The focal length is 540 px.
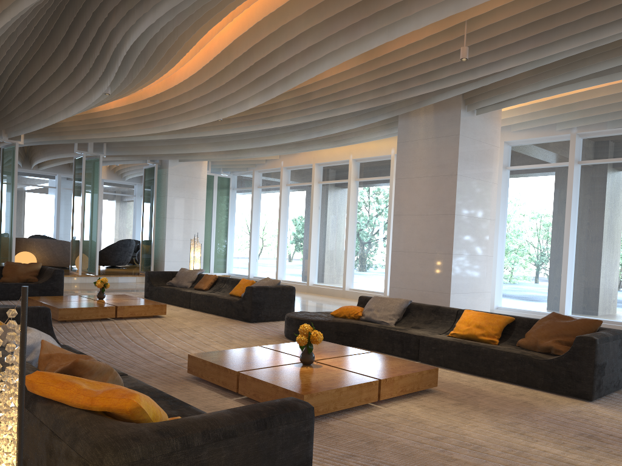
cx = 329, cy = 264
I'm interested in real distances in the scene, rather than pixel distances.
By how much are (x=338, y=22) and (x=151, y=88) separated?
5.39m

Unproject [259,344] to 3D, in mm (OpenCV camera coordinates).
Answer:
(-868, 996, 6680)

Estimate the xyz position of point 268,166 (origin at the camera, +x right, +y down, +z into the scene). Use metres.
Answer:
(-1.80, -2.89, 15.95)

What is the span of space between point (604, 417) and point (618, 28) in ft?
12.2

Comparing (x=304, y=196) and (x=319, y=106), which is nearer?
(x=319, y=106)

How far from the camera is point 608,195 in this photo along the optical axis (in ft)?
30.6

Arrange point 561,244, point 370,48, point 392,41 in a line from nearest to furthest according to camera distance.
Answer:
point 370,48 < point 392,41 < point 561,244

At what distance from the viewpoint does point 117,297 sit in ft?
30.3

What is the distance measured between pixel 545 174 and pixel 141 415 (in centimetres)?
970

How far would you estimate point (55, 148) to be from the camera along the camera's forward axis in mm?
15619

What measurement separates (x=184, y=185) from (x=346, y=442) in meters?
13.4

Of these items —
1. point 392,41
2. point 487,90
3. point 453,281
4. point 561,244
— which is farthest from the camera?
point 561,244

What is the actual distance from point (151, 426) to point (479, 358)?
4203mm

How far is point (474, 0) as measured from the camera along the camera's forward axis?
4.86 metres

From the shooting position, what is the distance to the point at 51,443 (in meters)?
1.98

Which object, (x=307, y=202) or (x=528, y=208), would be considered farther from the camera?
(x=307, y=202)

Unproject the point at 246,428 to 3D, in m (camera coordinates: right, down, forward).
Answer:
(-0.32, 0.63, 2.06)

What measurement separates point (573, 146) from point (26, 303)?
1003cm

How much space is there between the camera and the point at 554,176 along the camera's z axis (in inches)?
394

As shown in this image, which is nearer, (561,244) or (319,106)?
(319,106)

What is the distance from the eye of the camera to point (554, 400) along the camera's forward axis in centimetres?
474

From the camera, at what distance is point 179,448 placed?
1.87 meters

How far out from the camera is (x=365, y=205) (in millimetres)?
13438
